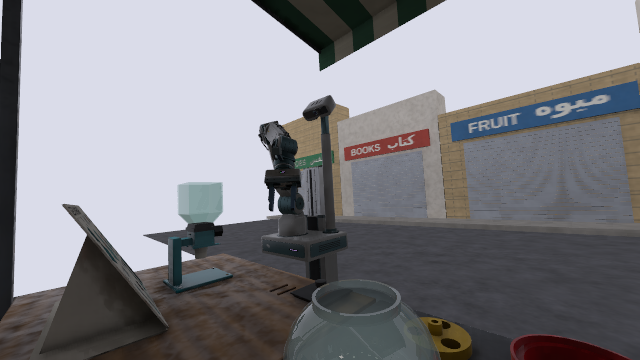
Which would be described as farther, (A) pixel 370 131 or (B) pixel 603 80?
(A) pixel 370 131

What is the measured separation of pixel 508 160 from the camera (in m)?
6.77

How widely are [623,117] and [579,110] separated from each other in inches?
28.84

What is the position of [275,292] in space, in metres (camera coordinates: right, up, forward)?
(-0.121, -0.307, 0.653)

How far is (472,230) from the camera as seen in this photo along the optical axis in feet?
20.01

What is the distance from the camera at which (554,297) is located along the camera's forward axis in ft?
7.46

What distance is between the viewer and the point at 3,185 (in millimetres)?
718

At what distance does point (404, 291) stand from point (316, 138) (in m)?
10.22

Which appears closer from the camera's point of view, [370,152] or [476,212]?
[476,212]

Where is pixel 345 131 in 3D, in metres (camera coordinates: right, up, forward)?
(1.159, 2.203, 10.891)

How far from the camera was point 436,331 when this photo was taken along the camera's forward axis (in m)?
0.39

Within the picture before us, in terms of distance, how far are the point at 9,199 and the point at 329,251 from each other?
3.611 ft

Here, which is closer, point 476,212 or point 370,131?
point 476,212

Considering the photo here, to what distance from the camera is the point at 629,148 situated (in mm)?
5293

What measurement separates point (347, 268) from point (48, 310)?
324.3 centimetres

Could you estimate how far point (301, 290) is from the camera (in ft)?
2.06

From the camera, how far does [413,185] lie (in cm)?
863.0

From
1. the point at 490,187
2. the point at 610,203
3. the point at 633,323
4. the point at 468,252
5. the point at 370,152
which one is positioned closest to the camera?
the point at 633,323

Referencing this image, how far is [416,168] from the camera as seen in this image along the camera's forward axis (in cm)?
856.1

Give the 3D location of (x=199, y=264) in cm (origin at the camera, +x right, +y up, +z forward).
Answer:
(-49.9, -35.0, 99.3)

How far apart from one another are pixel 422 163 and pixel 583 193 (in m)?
3.91

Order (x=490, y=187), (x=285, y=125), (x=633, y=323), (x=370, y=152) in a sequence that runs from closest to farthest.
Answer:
(x=633, y=323) < (x=490, y=187) < (x=370, y=152) < (x=285, y=125)

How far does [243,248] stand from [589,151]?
840.2 cm
